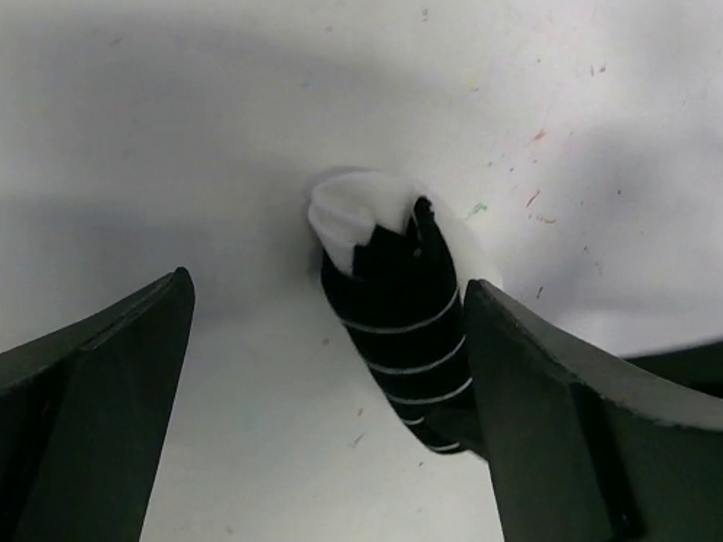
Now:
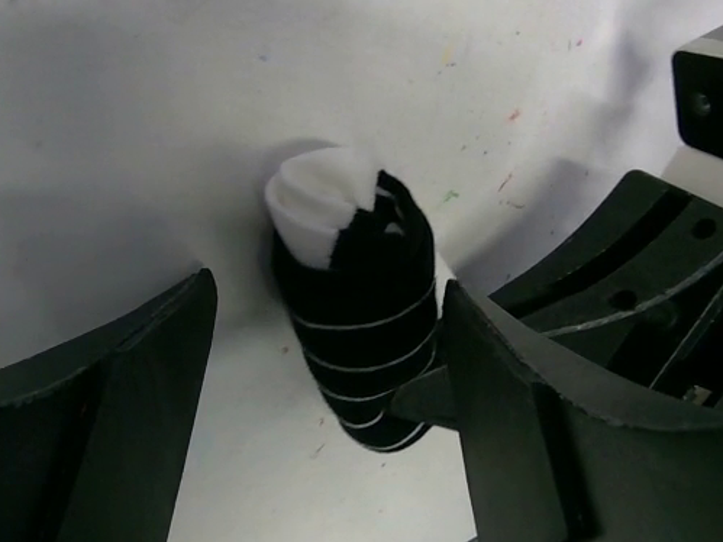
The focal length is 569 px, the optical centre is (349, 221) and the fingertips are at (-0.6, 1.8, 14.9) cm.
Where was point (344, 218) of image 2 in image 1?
[364, 234]
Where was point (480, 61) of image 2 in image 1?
[503, 86]
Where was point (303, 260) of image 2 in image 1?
[340, 268]
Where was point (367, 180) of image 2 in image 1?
[391, 199]
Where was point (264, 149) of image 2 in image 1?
[307, 168]
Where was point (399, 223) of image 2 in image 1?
[418, 243]
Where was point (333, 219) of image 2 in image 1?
[354, 234]
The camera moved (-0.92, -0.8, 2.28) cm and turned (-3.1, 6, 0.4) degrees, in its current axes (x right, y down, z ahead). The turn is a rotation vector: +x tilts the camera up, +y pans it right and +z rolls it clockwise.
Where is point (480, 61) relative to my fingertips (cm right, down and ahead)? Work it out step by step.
Same point in image 1: (503, 86)
Lens distortion: small
Corrected for the turn = (503, 86) rotated by (3.1, -6, -0.4) degrees = (441, 56)
Parallax in x = 441 - 480 = -39 px
Pixels from centre = 441 - 349 = 92 px
Depth = (focal length * move right - pixels from centre * move ahead) / parallax = (569 * (-0.92) - 92 * 2.28) / (-39) = (-523.48 - 209.76) / (-39) = -733.24 / (-39) = 18.8 cm
Right of the camera = (x - centre x) * depth / focal length = (480 - 349) * 18.8 / 569 = 4.3 cm
Down from the camera = (y - centre y) * depth / focal length = (61 - 221) * 18.8 / 569 = -5.3 cm
Offset = (right, down, depth) - fingertips = (4.3, -5.3, 18.8) - (-0.6, 1.8, 14.9) = (4.9, -7.1, 3.9) cm
Is that point where the fingertips would close? no
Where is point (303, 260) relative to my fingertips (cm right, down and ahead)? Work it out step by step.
Same point in image 1: (340, 268)
Lens distortion: small
Corrected for the turn = (340, 268) rotated by (3.1, -6, -0.4) degrees = (280, 238)
Parallax in x = 280 - 303 = -23 px
Pixels from centre = 280 - 349 = -69 px
Depth = (focal length * move right - pixels from centre * move ahead) / parallax = (569 * (-0.92) - (-69) * 2.28) / (-23) = (-523.48 - (-157.32)) / (-23) = -366.16 / (-23) = 15.9 cm
Right of the camera = (x - centre x) * depth / focal length = (303 - 349) * 15.9 / 569 = -1.3 cm
Down from the camera = (y - centre y) * depth / focal length = (260 - 221) * 15.9 / 569 = 1.1 cm
Offset = (right, down, depth) - fingertips = (-1.3, 1.1, 15.9) - (-0.6, 1.8, 14.9) = (-0.7, -0.7, 1.0) cm
Is that point where the fingertips would close? maybe
